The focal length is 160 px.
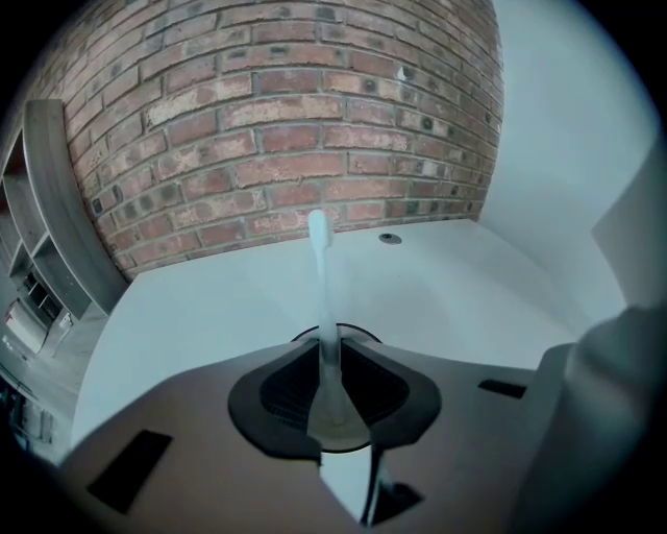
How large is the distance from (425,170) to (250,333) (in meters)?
0.545

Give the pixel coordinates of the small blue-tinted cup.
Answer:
[359, 335]

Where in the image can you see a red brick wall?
(280, 114)

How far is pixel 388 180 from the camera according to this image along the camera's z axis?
1.176 ft

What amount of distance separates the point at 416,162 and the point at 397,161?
0.062 metres

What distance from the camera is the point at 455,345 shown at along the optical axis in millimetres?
174

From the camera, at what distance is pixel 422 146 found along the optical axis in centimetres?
31.7

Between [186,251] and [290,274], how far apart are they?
29.4 cm

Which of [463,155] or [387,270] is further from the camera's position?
[463,155]

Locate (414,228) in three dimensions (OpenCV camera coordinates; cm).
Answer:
(24.2, -10.7, 42.9)

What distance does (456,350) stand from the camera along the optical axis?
0.168 meters

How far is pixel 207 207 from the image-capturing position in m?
0.275

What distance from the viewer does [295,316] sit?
222 mm

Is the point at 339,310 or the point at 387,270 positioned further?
the point at 387,270

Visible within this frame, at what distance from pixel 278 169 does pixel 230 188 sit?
0.349 feet

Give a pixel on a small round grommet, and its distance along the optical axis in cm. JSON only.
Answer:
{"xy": [390, 239], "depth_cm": 38.3}

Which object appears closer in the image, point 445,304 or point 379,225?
point 445,304

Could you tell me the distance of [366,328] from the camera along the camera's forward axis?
0.678 feet

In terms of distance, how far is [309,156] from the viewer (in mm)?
282

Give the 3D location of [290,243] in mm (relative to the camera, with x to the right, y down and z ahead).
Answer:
(-103, -53, 374)
